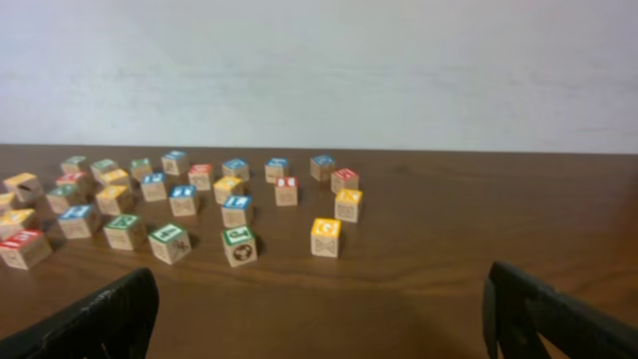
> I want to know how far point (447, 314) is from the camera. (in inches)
roughly 11.6 inches
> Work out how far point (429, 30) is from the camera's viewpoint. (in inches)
roughly 20.6 inches
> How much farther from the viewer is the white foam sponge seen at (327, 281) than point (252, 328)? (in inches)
not in view
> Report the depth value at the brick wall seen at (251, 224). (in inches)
can't see any brick wall
